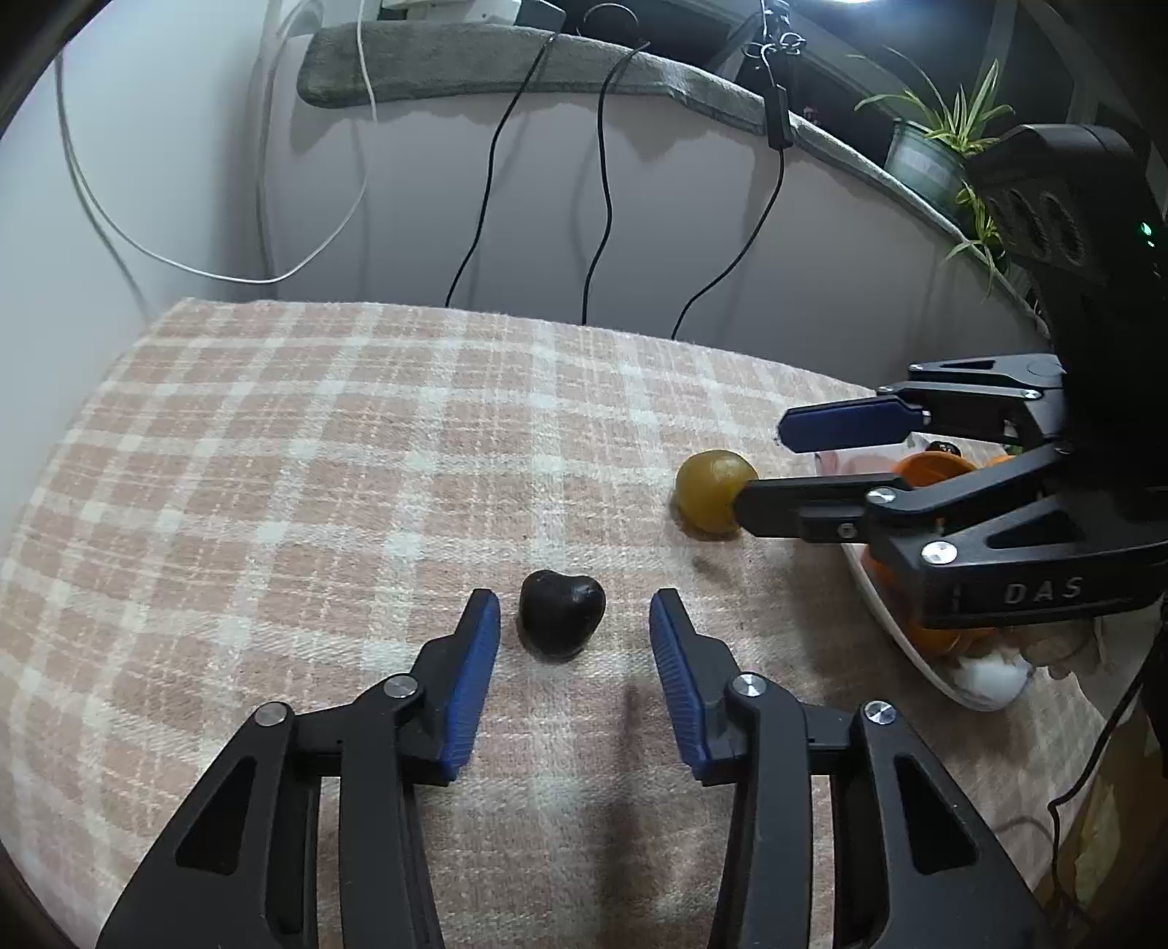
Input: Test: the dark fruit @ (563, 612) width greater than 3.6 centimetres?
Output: nope
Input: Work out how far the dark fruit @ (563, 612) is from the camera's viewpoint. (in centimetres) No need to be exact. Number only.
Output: 12
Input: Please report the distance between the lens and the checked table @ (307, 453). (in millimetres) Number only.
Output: 150
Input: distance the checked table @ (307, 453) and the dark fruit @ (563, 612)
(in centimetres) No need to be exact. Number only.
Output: 11
